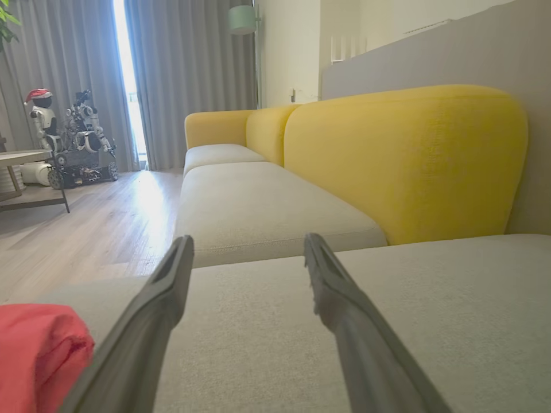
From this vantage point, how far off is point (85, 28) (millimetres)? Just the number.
2970

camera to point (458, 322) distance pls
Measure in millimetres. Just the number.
338

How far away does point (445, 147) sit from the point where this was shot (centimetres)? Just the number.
67.6

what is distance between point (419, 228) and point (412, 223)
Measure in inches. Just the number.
0.8

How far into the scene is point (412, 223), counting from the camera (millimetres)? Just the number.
747

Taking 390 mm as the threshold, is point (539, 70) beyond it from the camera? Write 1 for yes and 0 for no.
1

